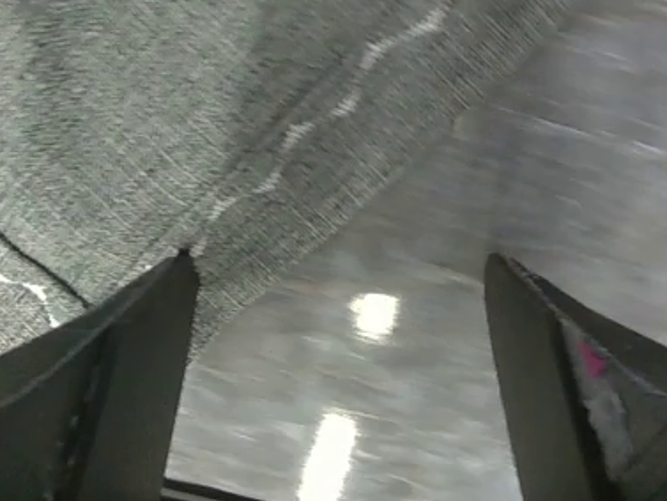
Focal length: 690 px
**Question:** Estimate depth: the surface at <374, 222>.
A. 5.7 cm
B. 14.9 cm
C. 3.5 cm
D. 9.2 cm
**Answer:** B. 14.9 cm

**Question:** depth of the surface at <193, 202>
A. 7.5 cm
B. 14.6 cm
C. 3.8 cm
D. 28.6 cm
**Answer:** B. 14.6 cm

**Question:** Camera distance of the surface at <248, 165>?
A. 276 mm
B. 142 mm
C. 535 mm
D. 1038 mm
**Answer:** B. 142 mm

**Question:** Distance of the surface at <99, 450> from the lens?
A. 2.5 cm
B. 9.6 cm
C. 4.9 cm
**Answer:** B. 9.6 cm

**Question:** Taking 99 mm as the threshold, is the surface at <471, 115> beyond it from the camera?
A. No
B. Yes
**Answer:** B. Yes

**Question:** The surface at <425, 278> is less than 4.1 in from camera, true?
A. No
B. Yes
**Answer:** A. No

